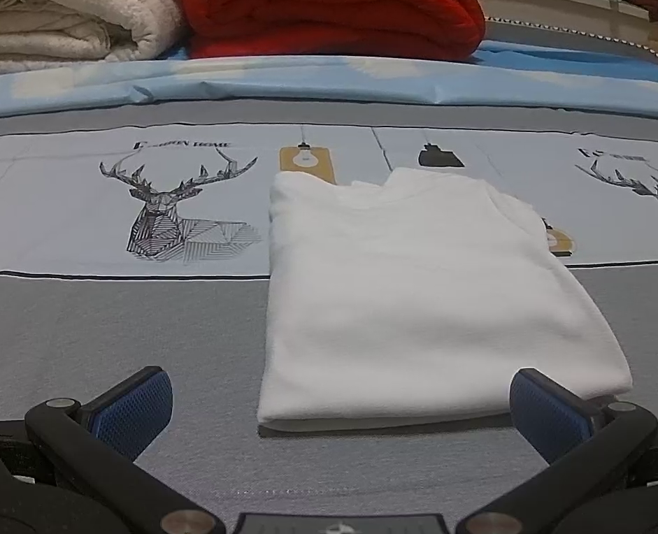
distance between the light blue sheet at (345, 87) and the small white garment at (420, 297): 53 centimeters
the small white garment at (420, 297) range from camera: 35 centimeters
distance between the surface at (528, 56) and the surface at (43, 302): 112 centimeters
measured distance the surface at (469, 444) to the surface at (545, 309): 11 centimeters
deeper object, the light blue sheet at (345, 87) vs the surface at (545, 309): the light blue sheet at (345, 87)
